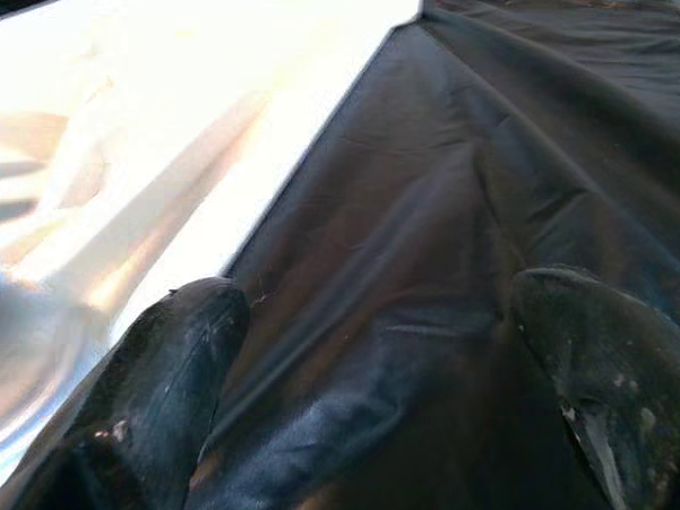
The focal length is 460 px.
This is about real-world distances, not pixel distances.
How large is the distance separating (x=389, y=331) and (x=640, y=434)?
0.067 metres

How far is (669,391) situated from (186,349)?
70mm

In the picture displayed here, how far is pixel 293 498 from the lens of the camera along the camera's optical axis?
0.330ft

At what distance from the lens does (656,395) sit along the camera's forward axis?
0.204 ft

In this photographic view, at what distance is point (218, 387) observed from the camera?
0.088m

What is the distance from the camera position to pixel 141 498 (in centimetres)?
6.1

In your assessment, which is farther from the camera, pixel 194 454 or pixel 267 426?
pixel 267 426

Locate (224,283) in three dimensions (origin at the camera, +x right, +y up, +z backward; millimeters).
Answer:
(-25, -6, -97)

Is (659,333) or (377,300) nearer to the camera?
(659,333)

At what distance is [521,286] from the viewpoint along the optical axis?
96mm

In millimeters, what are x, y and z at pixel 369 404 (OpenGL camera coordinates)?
(7, -36, -111)

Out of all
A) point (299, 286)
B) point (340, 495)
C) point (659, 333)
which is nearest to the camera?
point (659, 333)

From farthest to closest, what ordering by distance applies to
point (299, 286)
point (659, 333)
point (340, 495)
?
point (299, 286)
point (340, 495)
point (659, 333)

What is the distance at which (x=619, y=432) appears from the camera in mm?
67

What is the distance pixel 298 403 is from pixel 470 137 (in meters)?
0.145

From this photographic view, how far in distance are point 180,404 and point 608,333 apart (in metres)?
0.068

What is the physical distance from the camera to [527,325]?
95mm

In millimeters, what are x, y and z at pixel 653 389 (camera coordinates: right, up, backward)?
(44, -19, -63)

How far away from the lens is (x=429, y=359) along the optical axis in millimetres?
116

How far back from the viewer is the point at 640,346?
0.067 meters

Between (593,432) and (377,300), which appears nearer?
(593,432)

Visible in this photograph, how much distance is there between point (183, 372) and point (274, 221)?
100 millimetres
